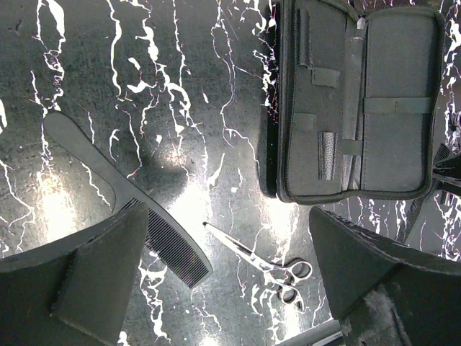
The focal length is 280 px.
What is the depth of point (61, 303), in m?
0.075
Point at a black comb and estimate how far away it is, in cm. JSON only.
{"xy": [168, 241], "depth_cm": 27.0}
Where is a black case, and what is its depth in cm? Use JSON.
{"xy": [361, 72], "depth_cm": 32.7}
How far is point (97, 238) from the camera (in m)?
0.094
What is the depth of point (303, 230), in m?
0.330
